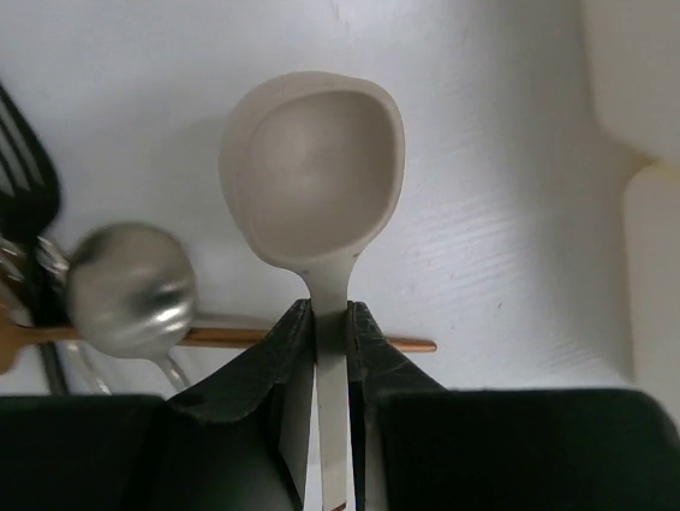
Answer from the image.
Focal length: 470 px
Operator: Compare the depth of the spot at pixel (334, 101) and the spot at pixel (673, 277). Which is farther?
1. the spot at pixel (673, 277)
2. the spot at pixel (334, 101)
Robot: 1
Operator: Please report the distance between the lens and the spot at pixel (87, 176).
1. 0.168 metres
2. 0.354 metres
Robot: 1
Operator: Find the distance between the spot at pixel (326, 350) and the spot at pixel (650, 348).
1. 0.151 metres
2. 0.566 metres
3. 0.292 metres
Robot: 1
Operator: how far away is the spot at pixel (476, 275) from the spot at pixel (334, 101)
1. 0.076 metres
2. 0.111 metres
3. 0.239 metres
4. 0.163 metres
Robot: 2
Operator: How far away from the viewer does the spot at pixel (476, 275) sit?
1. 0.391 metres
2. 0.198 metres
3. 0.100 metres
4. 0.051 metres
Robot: 2
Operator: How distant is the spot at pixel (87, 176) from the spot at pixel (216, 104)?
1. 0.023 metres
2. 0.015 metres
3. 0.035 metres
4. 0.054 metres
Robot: 4
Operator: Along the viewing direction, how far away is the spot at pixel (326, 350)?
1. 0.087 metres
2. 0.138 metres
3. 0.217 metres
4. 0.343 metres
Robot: 2
